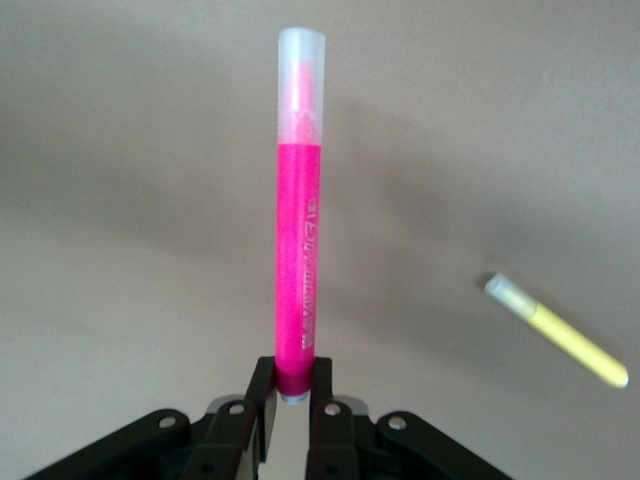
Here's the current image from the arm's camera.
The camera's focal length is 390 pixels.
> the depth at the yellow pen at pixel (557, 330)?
approximately 10.8 inches
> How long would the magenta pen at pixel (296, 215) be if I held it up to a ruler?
approximately 5.1 inches
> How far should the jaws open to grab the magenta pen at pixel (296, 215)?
approximately 0.6 inches
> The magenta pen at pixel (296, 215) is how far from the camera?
approximately 5.1 inches
